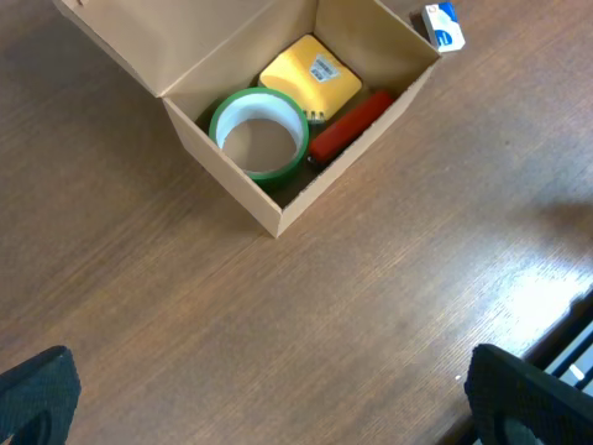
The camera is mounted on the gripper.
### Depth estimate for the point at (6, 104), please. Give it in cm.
40.2

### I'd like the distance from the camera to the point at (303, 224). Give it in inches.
15.7

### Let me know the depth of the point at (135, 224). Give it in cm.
38.6

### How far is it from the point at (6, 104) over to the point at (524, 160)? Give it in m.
0.546

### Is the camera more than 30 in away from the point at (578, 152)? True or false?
false

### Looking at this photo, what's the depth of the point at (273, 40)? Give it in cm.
38.5

